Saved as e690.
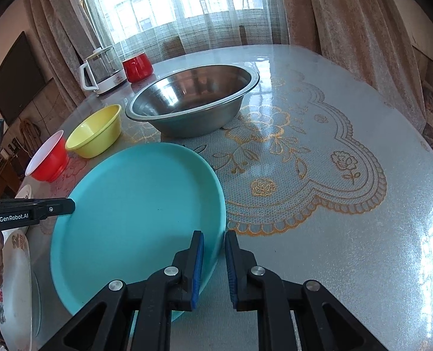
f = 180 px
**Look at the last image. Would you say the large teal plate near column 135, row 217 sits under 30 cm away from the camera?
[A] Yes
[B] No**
A

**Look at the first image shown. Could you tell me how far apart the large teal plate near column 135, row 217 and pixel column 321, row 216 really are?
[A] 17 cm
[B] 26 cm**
A

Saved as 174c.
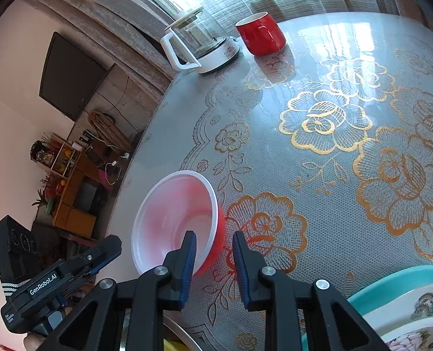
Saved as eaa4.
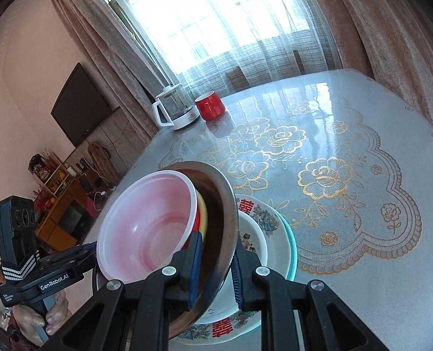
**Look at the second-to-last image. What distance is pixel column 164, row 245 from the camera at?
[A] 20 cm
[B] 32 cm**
A

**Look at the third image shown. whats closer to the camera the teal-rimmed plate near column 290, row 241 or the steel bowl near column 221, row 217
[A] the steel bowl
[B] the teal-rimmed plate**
A

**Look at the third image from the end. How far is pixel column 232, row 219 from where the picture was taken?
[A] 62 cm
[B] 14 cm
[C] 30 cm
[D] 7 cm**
B

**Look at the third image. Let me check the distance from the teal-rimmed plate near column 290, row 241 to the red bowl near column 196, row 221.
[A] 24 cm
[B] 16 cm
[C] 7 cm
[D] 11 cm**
D

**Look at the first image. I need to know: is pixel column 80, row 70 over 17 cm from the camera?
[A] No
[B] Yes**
B

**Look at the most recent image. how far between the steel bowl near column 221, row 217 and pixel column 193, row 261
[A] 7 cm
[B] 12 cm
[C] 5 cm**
C

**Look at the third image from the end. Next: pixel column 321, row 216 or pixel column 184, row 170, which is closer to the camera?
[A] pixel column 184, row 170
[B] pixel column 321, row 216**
B

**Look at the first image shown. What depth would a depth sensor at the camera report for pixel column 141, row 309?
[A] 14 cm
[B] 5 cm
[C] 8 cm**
B

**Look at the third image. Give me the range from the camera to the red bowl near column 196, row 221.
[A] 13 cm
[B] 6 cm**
A

